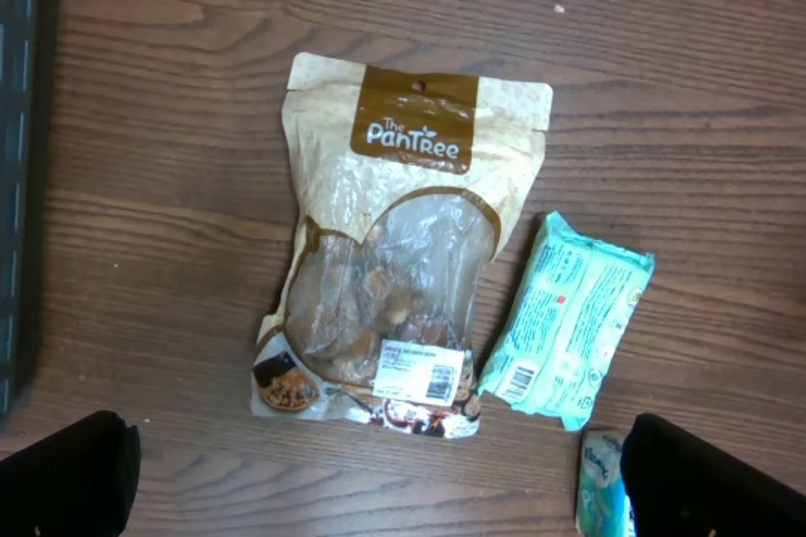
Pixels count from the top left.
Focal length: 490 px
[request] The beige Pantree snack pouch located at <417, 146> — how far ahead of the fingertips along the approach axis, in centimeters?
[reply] 21.2 centimetres
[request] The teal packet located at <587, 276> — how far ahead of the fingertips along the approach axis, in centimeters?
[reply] 19.0 centimetres
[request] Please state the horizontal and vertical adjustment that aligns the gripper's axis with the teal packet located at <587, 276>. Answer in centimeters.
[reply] 13.4 centimetres right / 6.0 centimetres down
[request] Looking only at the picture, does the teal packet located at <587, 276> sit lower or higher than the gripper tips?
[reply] higher
